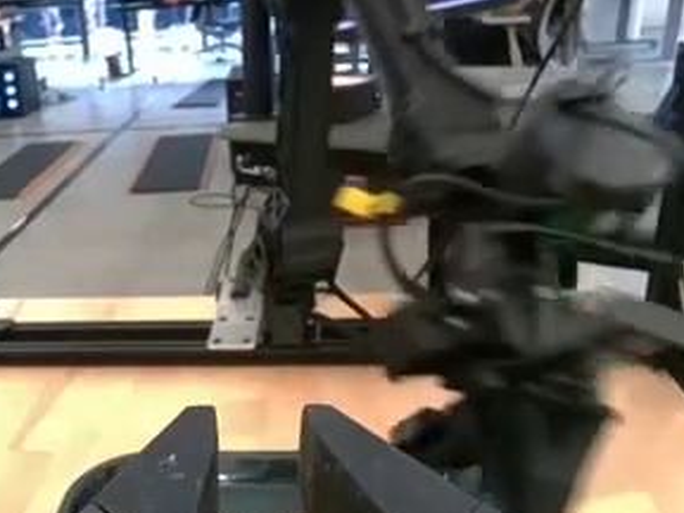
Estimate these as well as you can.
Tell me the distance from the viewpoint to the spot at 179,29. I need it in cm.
around 620.6 centimeters

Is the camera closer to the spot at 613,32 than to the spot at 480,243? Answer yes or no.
no

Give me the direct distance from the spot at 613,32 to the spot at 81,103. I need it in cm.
around 397.2 centimeters

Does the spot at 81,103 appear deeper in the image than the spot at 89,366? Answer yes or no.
yes

